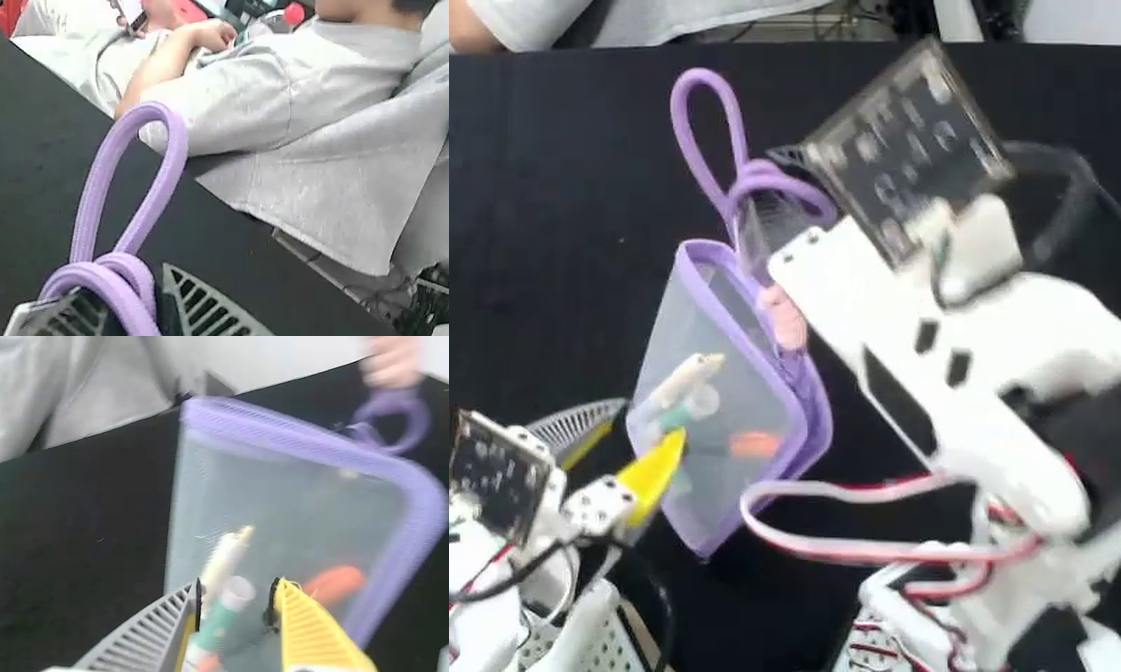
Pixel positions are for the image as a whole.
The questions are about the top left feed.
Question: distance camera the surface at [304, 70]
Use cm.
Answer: 67.1

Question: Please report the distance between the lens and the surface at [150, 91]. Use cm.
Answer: 78.3

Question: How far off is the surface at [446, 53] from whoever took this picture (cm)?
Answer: 71.8

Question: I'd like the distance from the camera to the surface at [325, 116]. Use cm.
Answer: 67.7

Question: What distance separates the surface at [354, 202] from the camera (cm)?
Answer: 68.1

